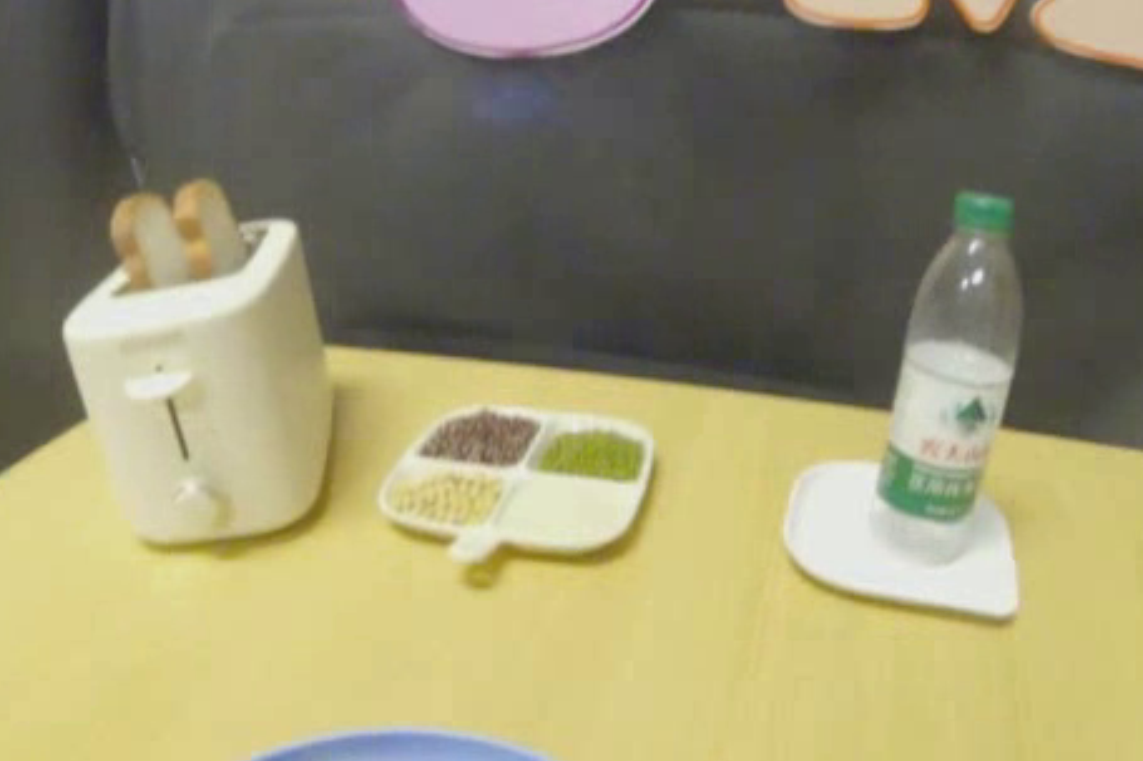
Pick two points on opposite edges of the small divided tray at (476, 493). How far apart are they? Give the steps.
True size: about 16.7 cm
Edge pixels: (383, 484), (646, 484)
Apparent size = 646 - 383 = 263 px
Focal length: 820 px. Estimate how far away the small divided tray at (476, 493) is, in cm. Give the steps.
Distance = focal length * true size / apparent size = 820 * 16.7 / 263 = 52.1 cm
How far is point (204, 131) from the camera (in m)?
0.75
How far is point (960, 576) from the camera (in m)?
0.42
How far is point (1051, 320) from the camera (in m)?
0.55
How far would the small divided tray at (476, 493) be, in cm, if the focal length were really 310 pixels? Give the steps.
Distance = focal length * true size / apparent size = 310 * 16.7 / 263 = 19.7 cm
